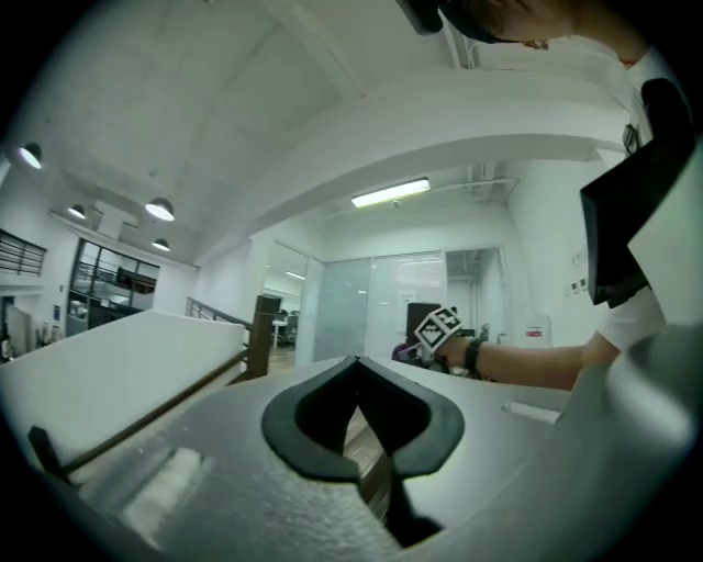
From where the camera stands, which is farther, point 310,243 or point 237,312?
point 310,243

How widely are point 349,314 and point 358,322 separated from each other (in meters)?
0.23

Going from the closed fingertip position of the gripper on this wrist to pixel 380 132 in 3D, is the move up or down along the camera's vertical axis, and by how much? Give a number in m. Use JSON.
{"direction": "up", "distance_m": 1.080}

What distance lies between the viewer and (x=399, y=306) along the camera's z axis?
248.5 cm

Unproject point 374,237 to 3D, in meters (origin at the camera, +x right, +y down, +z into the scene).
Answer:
(0.398, -0.720, 2.988)

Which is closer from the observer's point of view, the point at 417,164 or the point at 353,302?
the point at 417,164

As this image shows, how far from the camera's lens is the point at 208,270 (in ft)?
11.72

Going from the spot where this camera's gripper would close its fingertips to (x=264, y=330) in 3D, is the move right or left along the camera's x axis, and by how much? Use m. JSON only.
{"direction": "left", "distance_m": 0.775}

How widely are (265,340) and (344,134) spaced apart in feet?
6.36

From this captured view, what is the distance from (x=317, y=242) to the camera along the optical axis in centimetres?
341.4

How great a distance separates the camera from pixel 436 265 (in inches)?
91.08

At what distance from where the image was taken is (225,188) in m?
2.68

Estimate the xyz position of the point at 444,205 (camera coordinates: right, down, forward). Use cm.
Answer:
(151.1, -116.7, 239.7)

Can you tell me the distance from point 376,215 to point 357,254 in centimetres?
83.6

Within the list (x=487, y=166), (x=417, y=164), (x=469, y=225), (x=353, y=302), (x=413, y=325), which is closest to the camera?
(x=413, y=325)

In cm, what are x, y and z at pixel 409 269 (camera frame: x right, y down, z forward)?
(89.6, -11.2, 253.0)

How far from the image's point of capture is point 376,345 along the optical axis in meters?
2.55

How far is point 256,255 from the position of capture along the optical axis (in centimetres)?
228.7

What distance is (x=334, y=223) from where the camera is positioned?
3633mm

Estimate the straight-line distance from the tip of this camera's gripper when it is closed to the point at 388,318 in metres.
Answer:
2.57

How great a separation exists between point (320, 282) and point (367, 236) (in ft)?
4.51

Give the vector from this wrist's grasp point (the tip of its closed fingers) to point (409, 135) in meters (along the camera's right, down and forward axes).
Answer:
(0.340, -0.922, 0.693)

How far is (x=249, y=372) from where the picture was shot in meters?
1.17

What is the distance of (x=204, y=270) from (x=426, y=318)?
5.66m

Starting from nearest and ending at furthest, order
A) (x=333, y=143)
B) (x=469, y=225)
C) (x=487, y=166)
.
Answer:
(x=333, y=143), (x=487, y=166), (x=469, y=225)

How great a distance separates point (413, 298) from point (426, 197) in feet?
5.83

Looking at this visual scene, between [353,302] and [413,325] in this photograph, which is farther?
[353,302]
